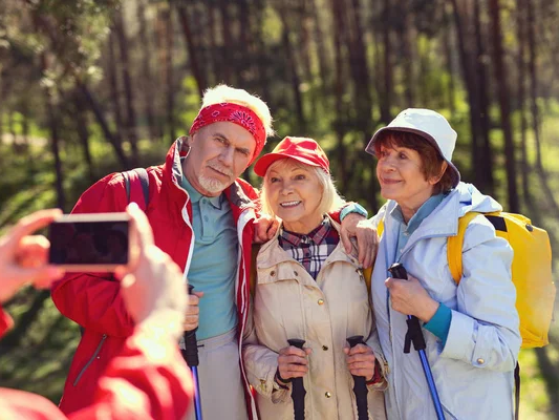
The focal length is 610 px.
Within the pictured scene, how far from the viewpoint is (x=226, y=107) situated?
3.43m

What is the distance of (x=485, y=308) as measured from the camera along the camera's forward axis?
281cm

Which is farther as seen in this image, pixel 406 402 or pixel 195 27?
pixel 195 27

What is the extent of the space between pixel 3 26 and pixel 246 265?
7905mm

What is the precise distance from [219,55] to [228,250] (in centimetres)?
1771

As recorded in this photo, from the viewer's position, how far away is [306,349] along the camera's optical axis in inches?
124

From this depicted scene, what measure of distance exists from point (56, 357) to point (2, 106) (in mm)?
17938

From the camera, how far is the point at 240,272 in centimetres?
332

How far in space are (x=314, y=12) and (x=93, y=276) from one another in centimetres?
2637

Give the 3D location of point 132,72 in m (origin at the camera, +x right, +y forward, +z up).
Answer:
(-7.87, 32.67, 7.34)

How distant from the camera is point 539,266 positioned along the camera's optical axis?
2.95 m

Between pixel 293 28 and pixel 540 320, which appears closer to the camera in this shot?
pixel 540 320

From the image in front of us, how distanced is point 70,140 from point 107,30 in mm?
15687

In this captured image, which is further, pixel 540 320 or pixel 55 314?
pixel 55 314

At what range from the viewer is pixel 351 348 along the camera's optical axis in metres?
3.12

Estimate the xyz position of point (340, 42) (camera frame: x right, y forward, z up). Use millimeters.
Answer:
(1996, 20110, 5492)

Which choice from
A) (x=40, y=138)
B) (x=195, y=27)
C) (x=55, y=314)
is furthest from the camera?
(x=40, y=138)

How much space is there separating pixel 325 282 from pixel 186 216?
2.67 feet

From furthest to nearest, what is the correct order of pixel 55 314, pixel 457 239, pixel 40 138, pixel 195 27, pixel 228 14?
pixel 40 138
pixel 195 27
pixel 228 14
pixel 55 314
pixel 457 239

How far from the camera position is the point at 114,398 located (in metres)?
1.35

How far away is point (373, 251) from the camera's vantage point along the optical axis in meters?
3.31

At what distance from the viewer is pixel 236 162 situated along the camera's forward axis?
3430 millimetres

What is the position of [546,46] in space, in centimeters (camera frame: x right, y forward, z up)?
(1133, 2609, 691)
